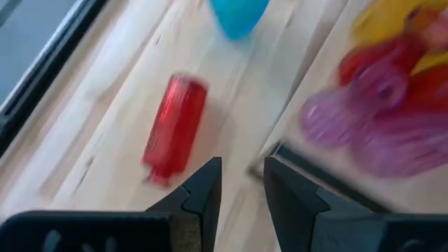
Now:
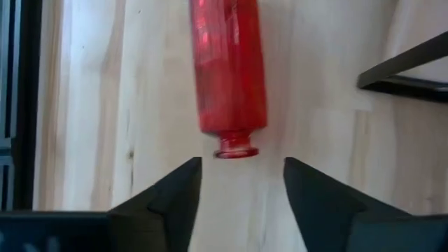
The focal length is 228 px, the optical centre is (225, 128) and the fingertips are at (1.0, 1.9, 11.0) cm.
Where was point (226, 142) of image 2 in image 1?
[154, 172]
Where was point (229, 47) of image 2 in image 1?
[178, 118]
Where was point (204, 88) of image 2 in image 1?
[156, 136]
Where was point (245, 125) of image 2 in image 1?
[170, 166]
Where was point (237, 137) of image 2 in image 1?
[159, 172]
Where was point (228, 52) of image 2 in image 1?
[177, 121]
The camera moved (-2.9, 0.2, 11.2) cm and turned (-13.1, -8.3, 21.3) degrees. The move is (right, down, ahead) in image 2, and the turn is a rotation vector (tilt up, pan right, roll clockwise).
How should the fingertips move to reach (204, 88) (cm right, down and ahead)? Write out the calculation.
In image 1: (156, 136)
Lens distortion: small
Corrected for the turn = (156, 136) rotated by (13.1, 8.3, -21.3) degrees = (188, 103)
Shift in x = 188 - 204 = -16 px
Pixels from centre = 188 - 225 = -37 px
Depth = (focal length * move right - pixels from centre * move ahead) / shift = (228 * (-2.9) - (-37) * 11.2) / (-16) = (-661.2 - (-414.4)) / (-16) = -246.8 / (-16) = 15.4 cm
Right of the camera = (x - centre x) * depth / focal length = (204 - 225) * 15.4 / 228 = -1.4 cm
Down from the camera = (y - centre y) * depth / focal length = (88 - 128) * 15.4 / 228 = -2.7 cm
From the fingertips = (right, down, depth) - fingertips = (-1.4, -2.7, 15.4) - (1.0, 1.9, 11.0) = (-2.4, -4.6, 4.4) cm
Between the fingers? no
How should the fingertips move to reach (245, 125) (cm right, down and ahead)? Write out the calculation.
In image 1: (170, 166)
Lens distortion: small
Corrected for the turn = (170, 166) rotated by (13.1, 8.3, -21.3) degrees = (211, 125)
Shift in x = 211 - 245 = -34 px
Pixels from centre = 211 - 225 = -14 px
Depth = (focal length * move right - pixels from centre * move ahead) / shift = (228 * (-2.9) - (-14) * 11.2) / (-34) = (-661.2 - (-156.8)) / (-34) = -504.4 / (-34) = 14.8 cm
Right of the camera = (x - centre x) * depth / focal length = (245 - 225) * 14.8 / 228 = 1.3 cm
Down from the camera = (y - centre y) * depth / focal length = (125 - 128) * 14.8 / 228 = -0.2 cm
From the fingertips = (right, down, depth) - fingertips = (1.3, -0.2, 14.8) - (1.0, 1.9, 11.0) = (0.3, -2.1, 3.8) cm
Between the fingers? no
